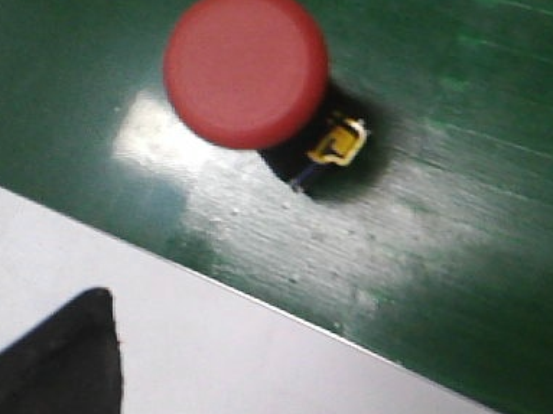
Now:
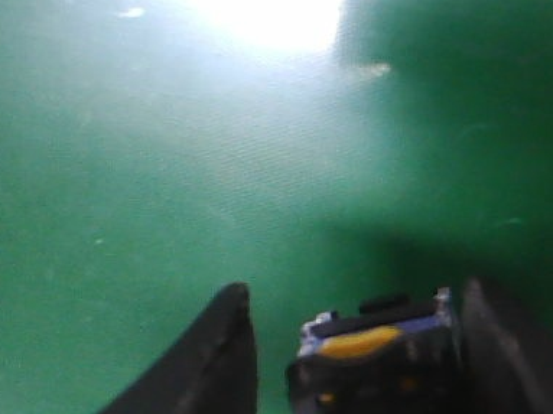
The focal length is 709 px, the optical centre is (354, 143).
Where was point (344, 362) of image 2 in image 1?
out of view
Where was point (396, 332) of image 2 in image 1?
out of view
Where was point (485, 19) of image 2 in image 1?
out of view
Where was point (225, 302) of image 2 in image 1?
on the gripper
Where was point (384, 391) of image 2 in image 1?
out of view
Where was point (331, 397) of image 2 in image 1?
out of view
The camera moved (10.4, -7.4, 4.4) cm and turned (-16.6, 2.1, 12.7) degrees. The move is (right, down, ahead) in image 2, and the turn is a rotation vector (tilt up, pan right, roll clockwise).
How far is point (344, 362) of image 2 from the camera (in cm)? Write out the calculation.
Match in image 1: out of view, so can't triangulate
Depth by eye ≈ 10.7 cm
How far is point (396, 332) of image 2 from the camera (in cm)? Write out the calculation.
Match in image 1: out of view, so can't triangulate
Depth by eye ≈ 11.1 cm
